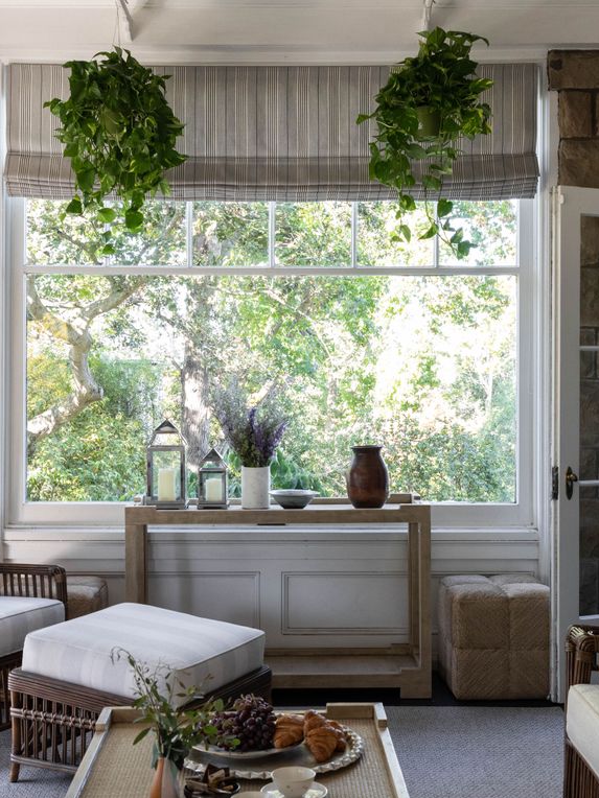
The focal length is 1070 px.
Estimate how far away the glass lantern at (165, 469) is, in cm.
448.4
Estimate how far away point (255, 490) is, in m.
4.441
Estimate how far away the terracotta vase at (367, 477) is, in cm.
446.5
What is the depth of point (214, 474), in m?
4.492
